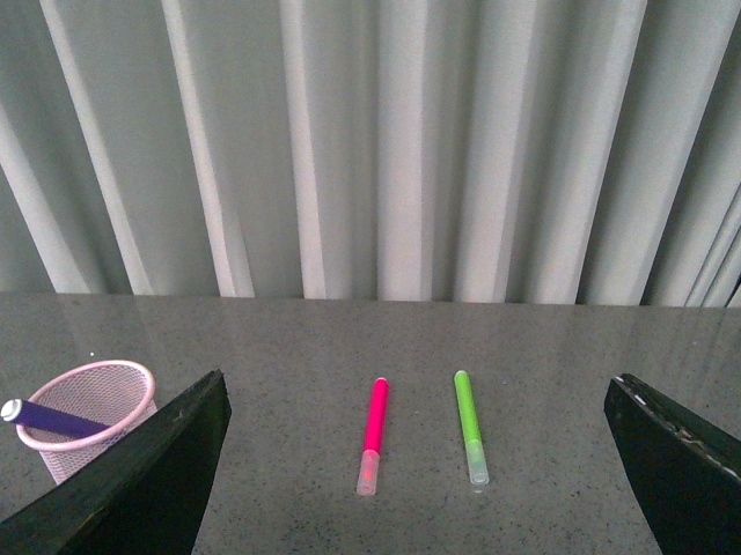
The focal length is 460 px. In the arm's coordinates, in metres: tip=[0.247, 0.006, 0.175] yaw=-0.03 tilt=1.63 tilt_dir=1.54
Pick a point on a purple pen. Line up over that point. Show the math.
Purple pen: pixel (51, 419)
Where the gripper would land: below the picture
Error right in the picture ≈ -0.228 m
Error up in the picture ≈ 0.153 m
Picture right, in the arm's axes = (cos(yaw), sin(yaw)) = (cos(-0.03), sin(-0.03)) = (1.000, -0.030)
Picture up, in the arm's axes = (-sin(yaw), cos(yaw)) = (0.030, 1.000)
Move = error right × picture right + error up × picture up = -0.228 × (1.000, -0.030) + 0.153 × (0.030, 1.000) = (-0.223, 0.160) m
New position = tip + move = (0.247, 0.006) + (-0.223, 0.160) = (0.024, 0.166) m
Length of the move = √((-0.223)² + 0.160²) = 0.274 m
Lined up before the move (within 0.02 m)? 0.274 ≥ 0.02, so no
